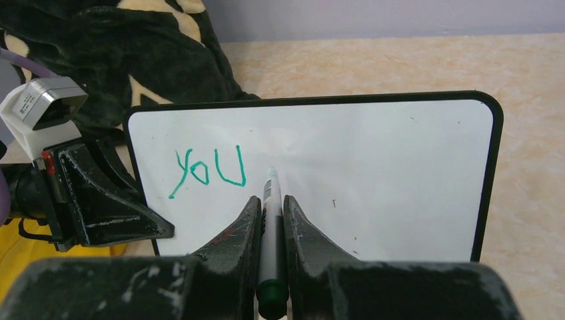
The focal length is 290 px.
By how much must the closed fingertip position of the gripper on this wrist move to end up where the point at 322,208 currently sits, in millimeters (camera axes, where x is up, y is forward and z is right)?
(-18, 91, 37)

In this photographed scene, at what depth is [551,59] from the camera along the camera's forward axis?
44.8 cm

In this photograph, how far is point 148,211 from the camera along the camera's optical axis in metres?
0.281

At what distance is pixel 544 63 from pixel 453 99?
41.0 cm

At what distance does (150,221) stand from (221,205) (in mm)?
77

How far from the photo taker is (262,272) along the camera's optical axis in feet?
0.293

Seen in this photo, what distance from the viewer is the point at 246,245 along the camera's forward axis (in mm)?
84

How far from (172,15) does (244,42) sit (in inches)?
9.47

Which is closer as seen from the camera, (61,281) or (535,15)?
(61,281)

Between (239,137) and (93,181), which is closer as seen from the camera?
(239,137)

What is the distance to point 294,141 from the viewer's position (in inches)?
8.91

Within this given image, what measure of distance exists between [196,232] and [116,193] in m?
0.086

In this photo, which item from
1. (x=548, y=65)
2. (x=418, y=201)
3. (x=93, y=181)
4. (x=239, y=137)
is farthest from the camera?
(x=548, y=65)

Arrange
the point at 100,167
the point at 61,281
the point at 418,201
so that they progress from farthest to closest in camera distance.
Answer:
the point at 100,167
the point at 418,201
the point at 61,281

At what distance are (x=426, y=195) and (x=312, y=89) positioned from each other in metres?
0.340

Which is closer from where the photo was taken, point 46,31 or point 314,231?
point 314,231

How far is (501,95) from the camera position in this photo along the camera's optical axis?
425 millimetres

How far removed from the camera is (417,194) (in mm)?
214

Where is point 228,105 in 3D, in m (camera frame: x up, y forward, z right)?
(0.045, 0.231, -0.043)

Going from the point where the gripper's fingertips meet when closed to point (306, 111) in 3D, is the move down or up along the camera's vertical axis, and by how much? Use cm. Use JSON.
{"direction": "up", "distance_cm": 5.8}

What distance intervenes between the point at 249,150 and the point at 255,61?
407mm

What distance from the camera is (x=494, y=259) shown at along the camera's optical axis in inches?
11.82

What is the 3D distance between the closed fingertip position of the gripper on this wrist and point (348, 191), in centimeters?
9.7

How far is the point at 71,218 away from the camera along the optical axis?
0.886 ft

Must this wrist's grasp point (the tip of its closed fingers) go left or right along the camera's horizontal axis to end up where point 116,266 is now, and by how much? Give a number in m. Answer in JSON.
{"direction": "left", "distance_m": 0.016}

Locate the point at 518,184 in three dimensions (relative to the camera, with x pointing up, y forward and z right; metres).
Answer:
(-0.027, 0.342, 0.283)

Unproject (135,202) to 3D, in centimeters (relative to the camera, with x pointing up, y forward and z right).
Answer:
(-4.0, 28.1, -14.4)
